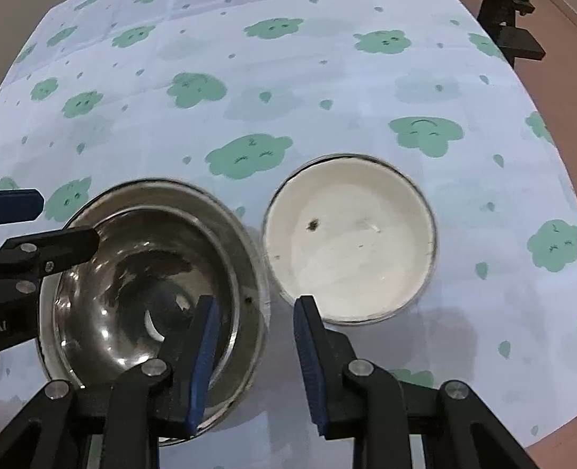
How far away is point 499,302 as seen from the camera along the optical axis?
0.202 m

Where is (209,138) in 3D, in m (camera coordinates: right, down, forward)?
(-0.069, -0.085, 0.274)

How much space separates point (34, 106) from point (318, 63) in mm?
387

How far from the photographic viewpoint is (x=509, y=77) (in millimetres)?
269

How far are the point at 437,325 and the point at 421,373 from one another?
0.114 ft

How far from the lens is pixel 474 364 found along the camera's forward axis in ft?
0.622

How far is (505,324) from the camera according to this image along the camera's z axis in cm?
19.6

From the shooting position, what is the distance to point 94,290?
7.25 inches

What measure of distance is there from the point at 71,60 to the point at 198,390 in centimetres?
50.5

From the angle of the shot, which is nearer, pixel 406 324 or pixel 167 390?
pixel 167 390

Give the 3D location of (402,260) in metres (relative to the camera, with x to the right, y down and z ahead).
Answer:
(0.079, 0.018, 0.216)

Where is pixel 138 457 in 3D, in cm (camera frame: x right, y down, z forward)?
(-2.7, 4.4, 4.7)

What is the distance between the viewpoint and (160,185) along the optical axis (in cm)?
18.5

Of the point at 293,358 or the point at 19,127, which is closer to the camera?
the point at 293,358

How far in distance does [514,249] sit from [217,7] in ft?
1.433

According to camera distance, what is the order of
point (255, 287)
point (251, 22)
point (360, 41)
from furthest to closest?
point (251, 22)
point (360, 41)
point (255, 287)

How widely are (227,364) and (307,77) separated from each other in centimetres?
25.8

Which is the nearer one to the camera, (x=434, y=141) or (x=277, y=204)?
(x=277, y=204)

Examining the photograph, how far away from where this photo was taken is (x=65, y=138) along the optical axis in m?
0.296

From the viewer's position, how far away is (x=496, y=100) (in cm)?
26.1

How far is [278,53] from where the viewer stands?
30.2 centimetres

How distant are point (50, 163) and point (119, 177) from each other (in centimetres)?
11.4

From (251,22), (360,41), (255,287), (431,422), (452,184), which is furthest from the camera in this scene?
(251,22)
